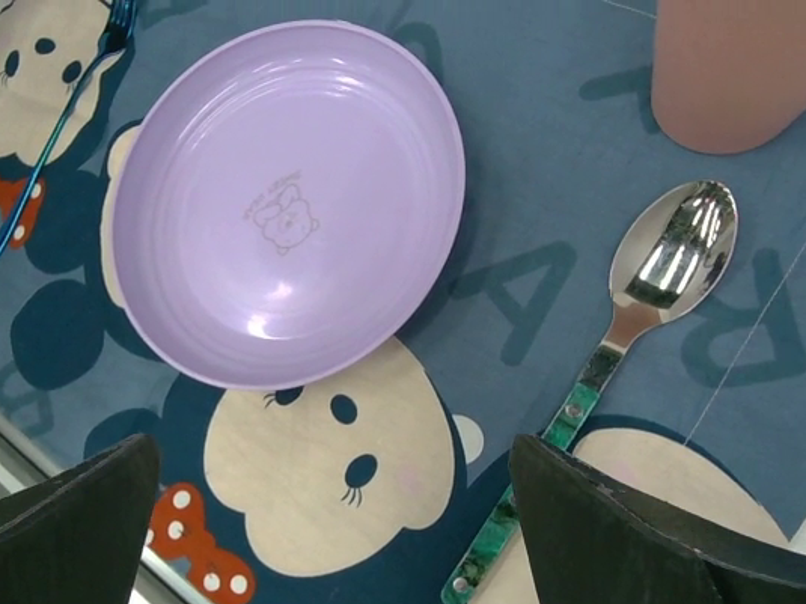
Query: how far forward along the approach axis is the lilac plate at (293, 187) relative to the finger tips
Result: 203 millimeters
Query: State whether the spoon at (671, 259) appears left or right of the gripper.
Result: right
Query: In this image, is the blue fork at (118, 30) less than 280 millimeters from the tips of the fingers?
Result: no
